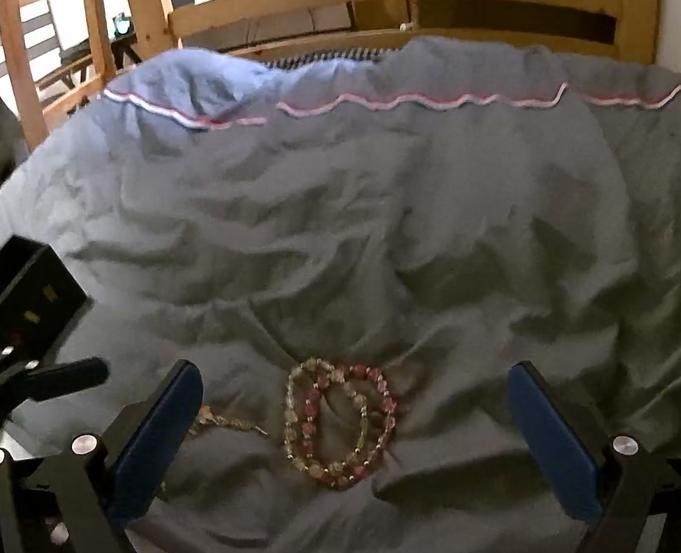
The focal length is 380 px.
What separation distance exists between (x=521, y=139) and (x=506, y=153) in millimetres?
33

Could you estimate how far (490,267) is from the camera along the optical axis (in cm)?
21.6

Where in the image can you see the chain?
(227, 422)

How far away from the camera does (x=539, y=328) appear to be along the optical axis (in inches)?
7.50

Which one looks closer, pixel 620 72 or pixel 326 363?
pixel 326 363

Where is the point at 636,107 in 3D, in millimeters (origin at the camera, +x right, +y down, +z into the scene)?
(366, -207, 324)

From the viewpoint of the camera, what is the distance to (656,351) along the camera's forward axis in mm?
160

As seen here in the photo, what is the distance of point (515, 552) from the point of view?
11.1cm

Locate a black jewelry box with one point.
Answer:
(11, 305)

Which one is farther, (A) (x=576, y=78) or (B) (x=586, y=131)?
(A) (x=576, y=78)

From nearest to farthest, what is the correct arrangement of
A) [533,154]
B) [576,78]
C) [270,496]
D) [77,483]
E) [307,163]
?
[77,483]
[270,496]
[533,154]
[307,163]
[576,78]

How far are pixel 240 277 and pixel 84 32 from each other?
2.604 meters

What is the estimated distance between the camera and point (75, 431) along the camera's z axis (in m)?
0.189

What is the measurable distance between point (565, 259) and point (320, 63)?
1.553ft

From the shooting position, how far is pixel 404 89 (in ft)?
1.349

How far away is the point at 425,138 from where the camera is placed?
339 mm

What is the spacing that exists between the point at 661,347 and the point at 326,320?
210mm

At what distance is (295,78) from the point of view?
500mm

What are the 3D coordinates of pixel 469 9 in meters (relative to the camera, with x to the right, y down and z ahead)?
(0.268, -0.565, 0.616)
